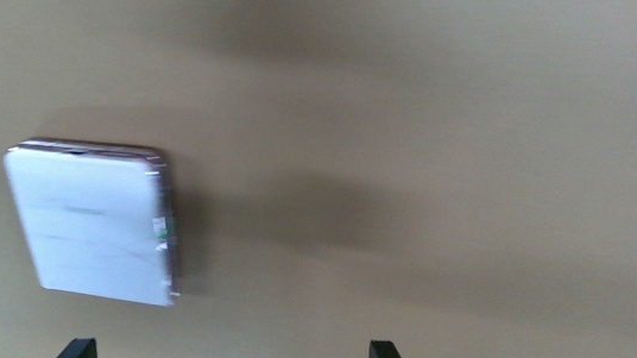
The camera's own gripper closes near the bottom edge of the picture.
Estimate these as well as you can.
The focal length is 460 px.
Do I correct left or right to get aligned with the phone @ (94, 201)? Left
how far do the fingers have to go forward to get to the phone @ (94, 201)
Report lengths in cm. 5.2 cm
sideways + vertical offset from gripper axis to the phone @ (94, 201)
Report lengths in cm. Left by 6.7 cm; up by 4.6 cm
